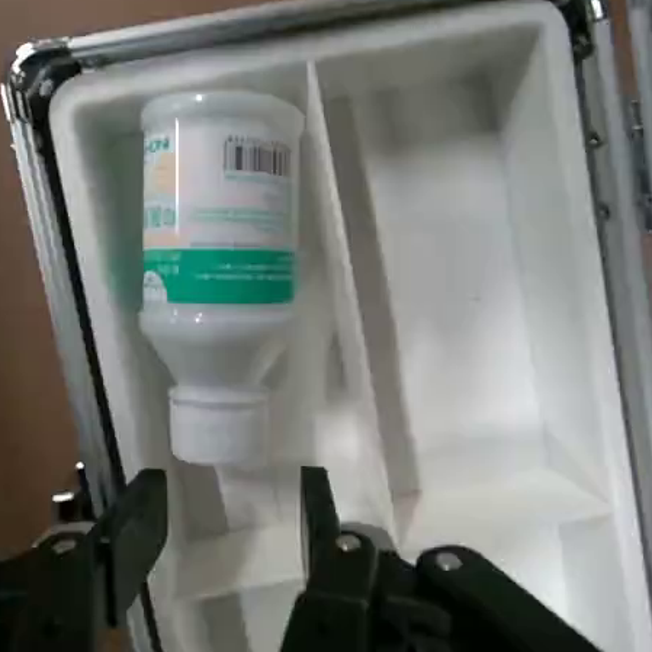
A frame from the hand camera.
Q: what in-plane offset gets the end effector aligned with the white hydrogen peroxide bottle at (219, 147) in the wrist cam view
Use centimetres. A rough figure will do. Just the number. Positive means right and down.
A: (0, -9)
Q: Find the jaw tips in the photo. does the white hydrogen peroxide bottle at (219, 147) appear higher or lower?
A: higher
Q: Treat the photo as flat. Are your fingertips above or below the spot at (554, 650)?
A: above
